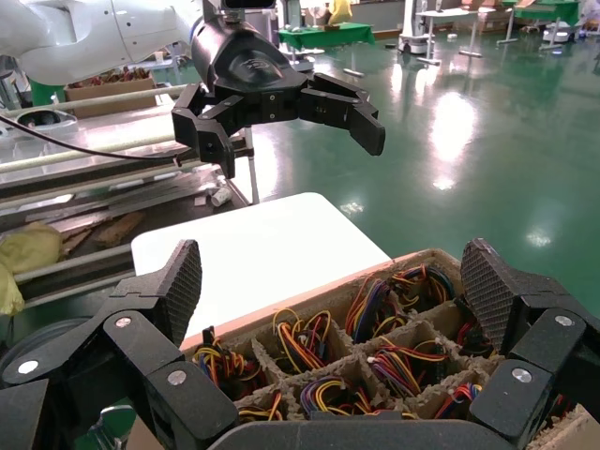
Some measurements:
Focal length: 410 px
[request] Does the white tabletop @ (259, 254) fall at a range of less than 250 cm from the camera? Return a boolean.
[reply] true
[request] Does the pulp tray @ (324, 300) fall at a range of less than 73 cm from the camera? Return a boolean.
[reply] true
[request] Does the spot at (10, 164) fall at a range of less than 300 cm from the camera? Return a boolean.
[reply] true
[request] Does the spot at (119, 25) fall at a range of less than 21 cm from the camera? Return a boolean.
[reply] false
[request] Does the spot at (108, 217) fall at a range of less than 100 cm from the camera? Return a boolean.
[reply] false
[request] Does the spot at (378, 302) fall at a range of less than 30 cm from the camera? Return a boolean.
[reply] false
